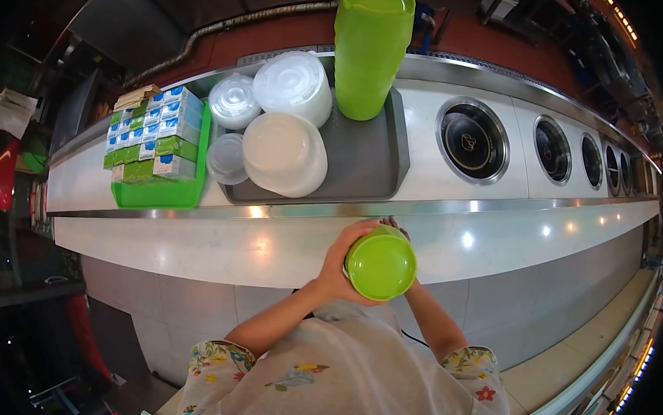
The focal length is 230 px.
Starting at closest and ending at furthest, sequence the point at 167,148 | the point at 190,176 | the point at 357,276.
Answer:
the point at 357,276 → the point at 167,148 → the point at 190,176

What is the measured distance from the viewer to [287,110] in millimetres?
382

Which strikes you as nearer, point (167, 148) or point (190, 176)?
point (167, 148)

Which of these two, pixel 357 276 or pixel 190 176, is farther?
pixel 190 176

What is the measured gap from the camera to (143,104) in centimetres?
41.5

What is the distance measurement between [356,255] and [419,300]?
0.256 meters

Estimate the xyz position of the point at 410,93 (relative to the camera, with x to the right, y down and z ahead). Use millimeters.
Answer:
(194, -277, 495)

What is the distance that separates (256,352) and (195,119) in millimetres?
535

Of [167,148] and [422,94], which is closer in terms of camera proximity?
[167,148]

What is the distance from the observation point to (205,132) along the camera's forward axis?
1.595 feet

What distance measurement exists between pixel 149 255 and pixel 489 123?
1215 millimetres

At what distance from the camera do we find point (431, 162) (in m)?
0.491

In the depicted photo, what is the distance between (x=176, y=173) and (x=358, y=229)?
402mm

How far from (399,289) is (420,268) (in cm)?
33.5

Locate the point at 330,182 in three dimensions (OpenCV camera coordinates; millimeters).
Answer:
(-2, -54, 501)

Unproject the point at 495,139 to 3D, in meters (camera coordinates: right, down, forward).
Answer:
(0.466, -0.190, 0.520)

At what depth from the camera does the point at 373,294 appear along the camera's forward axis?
11.68 inches

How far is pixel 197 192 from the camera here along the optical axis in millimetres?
488

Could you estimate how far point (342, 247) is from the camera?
0.328 m

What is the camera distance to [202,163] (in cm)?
47.7

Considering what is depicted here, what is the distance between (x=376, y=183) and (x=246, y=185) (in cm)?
29.0

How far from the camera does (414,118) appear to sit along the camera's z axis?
0.493m

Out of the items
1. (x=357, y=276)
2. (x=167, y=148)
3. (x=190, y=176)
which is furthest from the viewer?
(x=190, y=176)
